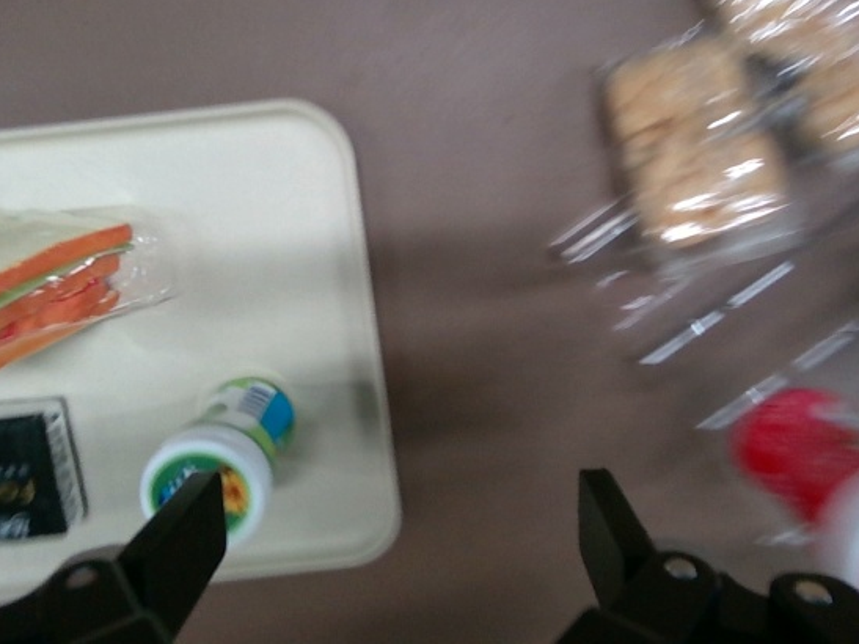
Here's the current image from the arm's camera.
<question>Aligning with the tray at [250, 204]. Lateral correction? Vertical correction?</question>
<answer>left 3.7 inches; up 2.6 inches</answer>
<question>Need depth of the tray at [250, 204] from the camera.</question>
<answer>12.5 inches</answer>
